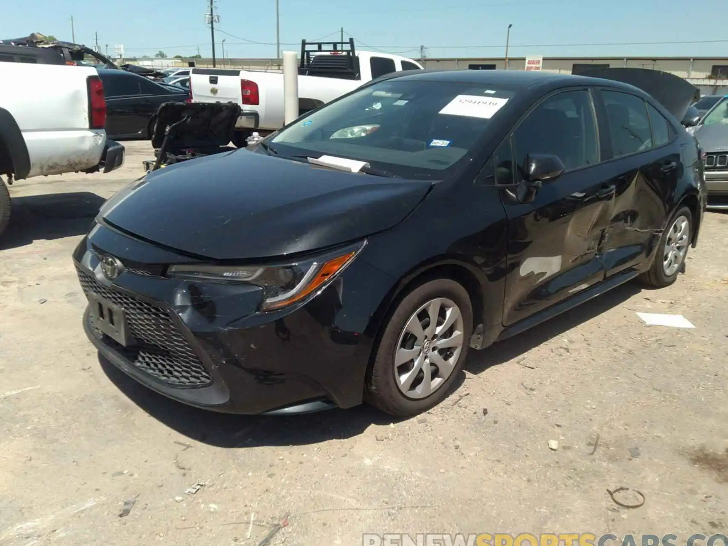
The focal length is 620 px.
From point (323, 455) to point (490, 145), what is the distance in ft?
5.95

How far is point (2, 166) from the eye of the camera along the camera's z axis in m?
5.67

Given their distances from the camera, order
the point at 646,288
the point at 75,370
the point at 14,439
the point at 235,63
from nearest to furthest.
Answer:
1. the point at 14,439
2. the point at 75,370
3. the point at 646,288
4. the point at 235,63

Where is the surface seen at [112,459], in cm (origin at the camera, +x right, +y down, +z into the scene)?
(-112, 83, 275)

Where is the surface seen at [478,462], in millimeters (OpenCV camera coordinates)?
(528, 876, 2833)

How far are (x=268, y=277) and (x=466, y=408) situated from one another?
1.38 meters

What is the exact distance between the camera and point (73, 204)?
7.42 metres

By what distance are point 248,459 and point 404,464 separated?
705 mm

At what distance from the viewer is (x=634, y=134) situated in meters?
4.46

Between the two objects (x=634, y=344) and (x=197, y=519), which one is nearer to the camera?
(x=197, y=519)

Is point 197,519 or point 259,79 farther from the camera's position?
point 259,79

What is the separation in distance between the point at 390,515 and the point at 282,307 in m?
0.95

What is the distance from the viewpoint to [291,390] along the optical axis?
2.63 meters

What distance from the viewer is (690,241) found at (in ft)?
17.9

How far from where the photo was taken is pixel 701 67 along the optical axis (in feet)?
156

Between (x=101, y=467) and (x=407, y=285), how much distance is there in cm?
157

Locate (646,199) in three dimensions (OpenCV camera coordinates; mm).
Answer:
(2070, -540, 4481)

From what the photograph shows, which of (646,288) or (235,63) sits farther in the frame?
(235,63)

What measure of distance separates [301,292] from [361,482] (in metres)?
0.87

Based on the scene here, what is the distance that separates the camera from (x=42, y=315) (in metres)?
4.19

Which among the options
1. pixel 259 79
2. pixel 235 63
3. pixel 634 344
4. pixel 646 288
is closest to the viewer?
pixel 634 344

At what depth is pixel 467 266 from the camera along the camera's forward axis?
309 cm

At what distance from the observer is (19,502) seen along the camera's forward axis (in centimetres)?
249
